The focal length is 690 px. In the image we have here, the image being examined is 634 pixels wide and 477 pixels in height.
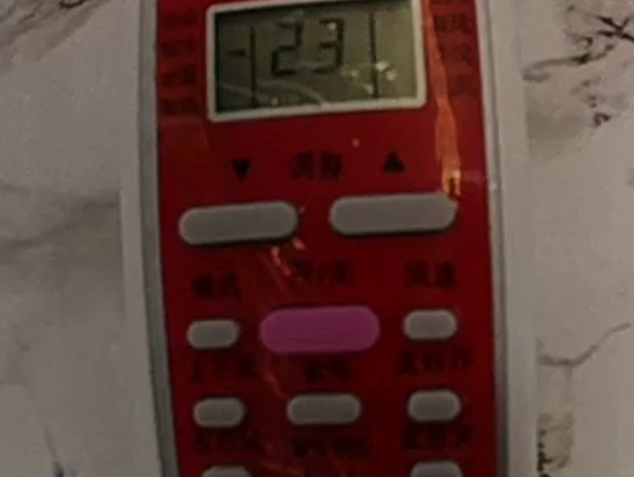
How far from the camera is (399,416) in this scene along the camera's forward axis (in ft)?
0.269

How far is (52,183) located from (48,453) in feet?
0.145

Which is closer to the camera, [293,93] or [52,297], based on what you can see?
[293,93]

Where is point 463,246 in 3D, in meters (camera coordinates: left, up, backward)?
(-0.017, -0.001, -0.082)

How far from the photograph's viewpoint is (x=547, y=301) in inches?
3.81

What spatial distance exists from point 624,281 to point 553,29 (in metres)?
0.040

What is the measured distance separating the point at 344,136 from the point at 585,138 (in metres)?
0.039

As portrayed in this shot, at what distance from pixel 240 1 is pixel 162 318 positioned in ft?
0.137

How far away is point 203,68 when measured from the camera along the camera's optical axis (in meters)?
0.087

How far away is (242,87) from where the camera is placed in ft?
0.282

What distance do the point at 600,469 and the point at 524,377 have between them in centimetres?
2.8

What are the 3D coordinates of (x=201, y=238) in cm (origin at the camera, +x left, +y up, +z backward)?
(1.4, 0.0, -8.5)

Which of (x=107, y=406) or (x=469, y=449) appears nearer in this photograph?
(x=469, y=449)

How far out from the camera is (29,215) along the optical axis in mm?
108

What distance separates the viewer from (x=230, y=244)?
85mm

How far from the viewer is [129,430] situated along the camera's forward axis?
0.342 ft

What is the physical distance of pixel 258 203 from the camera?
0.084 m

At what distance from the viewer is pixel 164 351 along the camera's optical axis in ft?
0.283

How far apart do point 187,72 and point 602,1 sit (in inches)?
2.48

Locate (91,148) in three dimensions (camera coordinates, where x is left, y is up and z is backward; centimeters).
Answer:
(3.6, 1.5, -10.7)

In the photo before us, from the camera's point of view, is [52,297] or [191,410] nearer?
[191,410]
